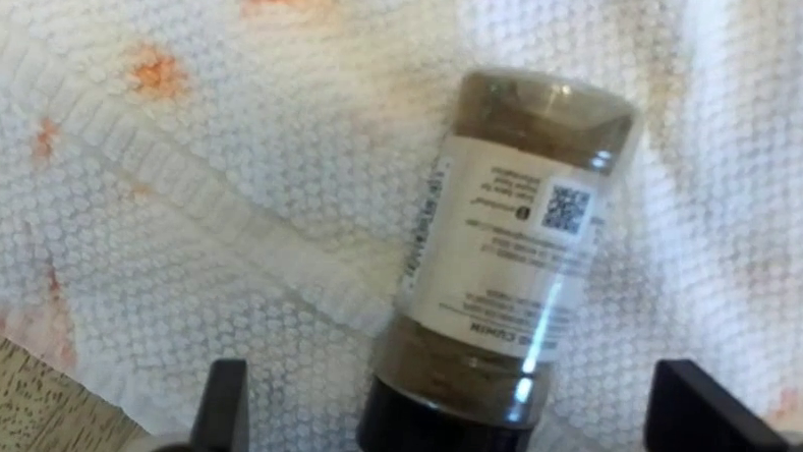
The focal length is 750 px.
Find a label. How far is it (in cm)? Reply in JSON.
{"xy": [498, 262], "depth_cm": 18.6}
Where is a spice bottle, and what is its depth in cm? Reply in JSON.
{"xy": [538, 145], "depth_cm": 18.1}
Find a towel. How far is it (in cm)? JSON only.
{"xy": [150, 172], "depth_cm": 21.5}
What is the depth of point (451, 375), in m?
0.193
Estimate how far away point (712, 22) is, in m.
0.207
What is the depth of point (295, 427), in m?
0.229
